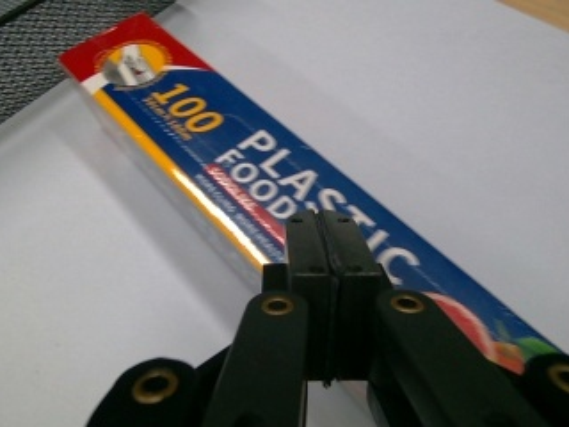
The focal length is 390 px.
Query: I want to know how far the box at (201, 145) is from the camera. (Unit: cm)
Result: 17.0 centimetres.
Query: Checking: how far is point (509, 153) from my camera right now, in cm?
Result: Roughly 22.3 centimetres from the viewpoint.
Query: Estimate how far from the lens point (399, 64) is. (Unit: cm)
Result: About 25.9 centimetres from the camera.
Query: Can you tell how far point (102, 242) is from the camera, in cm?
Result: 20.6 centimetres or so.
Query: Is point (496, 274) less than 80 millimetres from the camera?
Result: No
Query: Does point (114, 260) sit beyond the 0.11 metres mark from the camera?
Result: Yes
